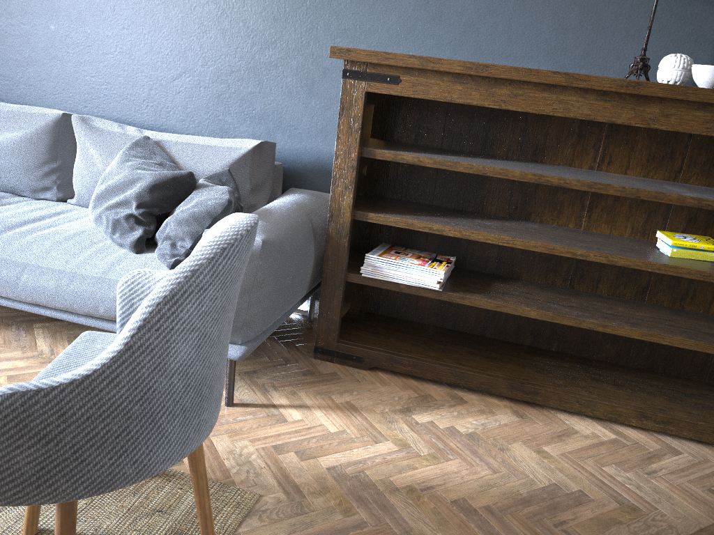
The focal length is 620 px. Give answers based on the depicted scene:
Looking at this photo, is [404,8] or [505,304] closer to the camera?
[505,304]

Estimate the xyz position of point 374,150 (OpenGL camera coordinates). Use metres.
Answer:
(0.06, 0.45, -2.19)

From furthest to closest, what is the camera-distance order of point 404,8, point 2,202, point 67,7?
point 67,7
point 2,202
point 404,8

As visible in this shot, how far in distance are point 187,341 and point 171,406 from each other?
13cm

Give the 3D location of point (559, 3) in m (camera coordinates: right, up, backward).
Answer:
(0.74, 1.00, -2.26)

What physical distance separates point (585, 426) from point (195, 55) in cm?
218

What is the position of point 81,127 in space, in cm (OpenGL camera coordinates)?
(-114, 62, -255)

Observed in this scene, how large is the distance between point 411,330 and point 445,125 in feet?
2.80

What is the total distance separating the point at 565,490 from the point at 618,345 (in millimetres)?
884

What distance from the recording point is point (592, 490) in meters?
1.84

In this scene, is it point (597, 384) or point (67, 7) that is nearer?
point (597, 384)

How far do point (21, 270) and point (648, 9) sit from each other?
2.35 meters

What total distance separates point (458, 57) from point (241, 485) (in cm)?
174

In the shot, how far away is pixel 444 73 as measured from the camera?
203 cm

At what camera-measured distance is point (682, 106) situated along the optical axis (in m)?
1.88

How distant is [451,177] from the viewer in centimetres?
249

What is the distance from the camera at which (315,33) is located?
2518 mm

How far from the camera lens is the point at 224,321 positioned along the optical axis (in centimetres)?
119

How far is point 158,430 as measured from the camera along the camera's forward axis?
43.5 inches

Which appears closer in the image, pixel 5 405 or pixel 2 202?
pixel 5 405

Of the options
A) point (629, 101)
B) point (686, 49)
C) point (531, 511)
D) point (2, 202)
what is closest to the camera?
point (531, 511)

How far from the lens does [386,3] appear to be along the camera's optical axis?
7.93ft

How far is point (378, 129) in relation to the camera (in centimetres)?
252
